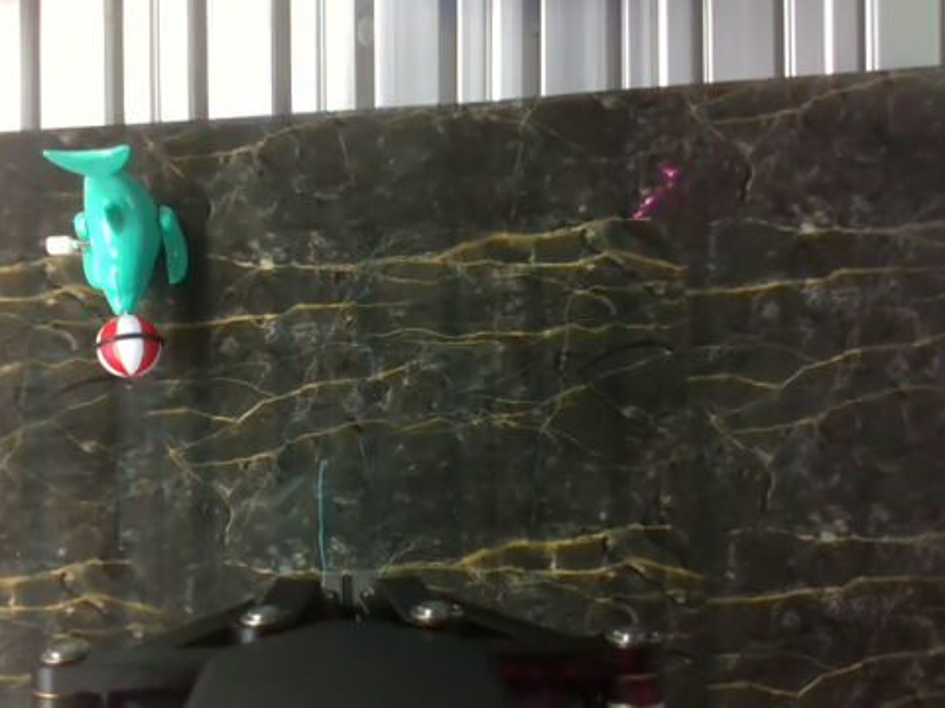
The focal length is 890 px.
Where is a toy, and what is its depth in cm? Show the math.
Pixel: (128, 229)
Edges: (84, 267), (176, 222)
Span in the image = sqrt((176 - 84)**2 + (267 - 222)**2) = 102 px
Physical span ~ 4.8 cm
Depth = focal length * physical span / span in the image = 890 * 4.8 / 102 = 41.9 cm
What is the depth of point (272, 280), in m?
0.428
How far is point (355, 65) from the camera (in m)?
0.431
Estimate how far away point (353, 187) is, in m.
0.427
